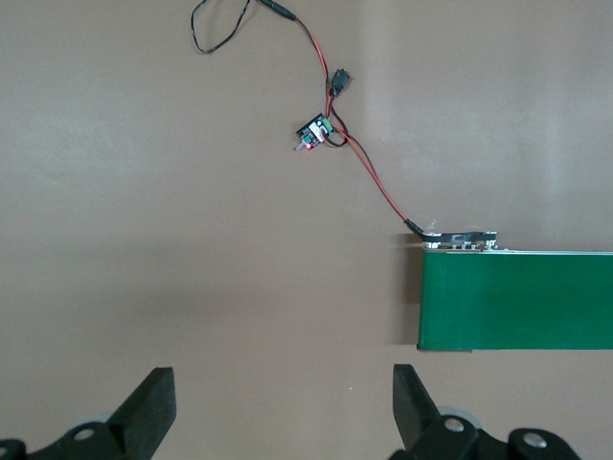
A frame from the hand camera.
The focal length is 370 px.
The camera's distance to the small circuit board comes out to 567 millimetres.
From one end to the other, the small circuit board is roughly 66 millimetres.
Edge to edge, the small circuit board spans 36 millimetres.
